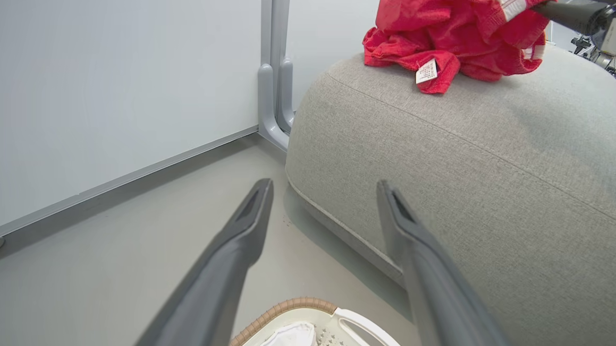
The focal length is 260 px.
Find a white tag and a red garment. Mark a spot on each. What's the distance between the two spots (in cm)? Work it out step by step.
White tag: at (427, 74), depth: about 32.7 cm
Red garment: at (474, 29), depth: about 31.1 cm
Offset across the image: about 7.3 cm
Depth offset = 32.7 - 31.1 = 1.6 cm
Total distance = sqrt(offset across the image^2 + depth offset^2) = sqrt(7.3^2 + 1.6^2) = 7.5 cm
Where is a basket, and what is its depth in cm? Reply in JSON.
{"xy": [332, 319], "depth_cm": 31.3}
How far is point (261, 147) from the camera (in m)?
0.760
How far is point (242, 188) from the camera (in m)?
0.631
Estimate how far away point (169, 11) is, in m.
0.415
